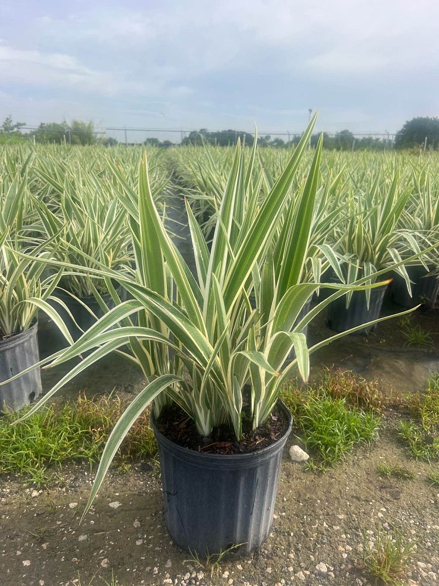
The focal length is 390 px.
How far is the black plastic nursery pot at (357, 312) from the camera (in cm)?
212.7
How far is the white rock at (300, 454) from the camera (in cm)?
133.2
